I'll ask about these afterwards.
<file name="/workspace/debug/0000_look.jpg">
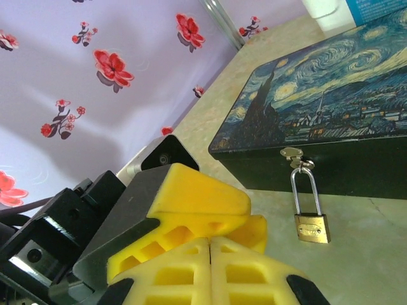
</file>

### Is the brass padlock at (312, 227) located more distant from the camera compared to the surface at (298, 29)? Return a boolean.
False

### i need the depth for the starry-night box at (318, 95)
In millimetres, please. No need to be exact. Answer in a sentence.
The estimated depth of the starry-night box at (318, 95) from the camera is 248 millimetres.

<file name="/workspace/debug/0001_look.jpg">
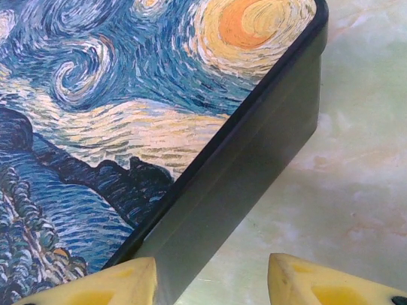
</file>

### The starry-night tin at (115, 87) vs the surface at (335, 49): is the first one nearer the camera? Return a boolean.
True

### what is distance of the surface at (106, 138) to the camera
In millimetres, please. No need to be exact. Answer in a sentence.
Measured from the camera, the surface at (106, 138) is 112 millimetres away.

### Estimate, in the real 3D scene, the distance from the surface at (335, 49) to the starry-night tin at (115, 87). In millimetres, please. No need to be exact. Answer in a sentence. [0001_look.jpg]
A straight line from the surface at (335, 49) to the starry-night tin at (115, 87) would be 144 millimetres long.

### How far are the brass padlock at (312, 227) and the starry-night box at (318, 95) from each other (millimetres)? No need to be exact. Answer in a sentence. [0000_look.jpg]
The vector from the brass padlock at (312, 227) to the starry-night box at (318, 95) has a length of 130 millimetres.

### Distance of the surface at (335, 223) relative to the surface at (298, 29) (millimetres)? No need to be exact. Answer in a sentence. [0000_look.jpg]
Measured in 3D, the distance from the surface at (298, 29) to the surface at (335, 223) is 529 millimetres.

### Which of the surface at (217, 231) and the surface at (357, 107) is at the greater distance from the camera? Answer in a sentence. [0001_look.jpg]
Measured from the camera, the farther of the surface at (217, 231) and the surface at (357, 107) is the surface at (357, 107).

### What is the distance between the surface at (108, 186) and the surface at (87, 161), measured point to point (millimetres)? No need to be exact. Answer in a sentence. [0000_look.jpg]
A straight line from the surface at (108, 186) to the surface at (87, 161) would be 583 millimetres long.

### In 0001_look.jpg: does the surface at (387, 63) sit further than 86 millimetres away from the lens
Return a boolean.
True

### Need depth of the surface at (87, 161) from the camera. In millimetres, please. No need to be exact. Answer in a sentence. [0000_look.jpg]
The camera is separated from the surface at (87, 161) by 666 millimetres.

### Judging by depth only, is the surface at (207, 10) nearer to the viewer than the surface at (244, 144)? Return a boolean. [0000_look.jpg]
False

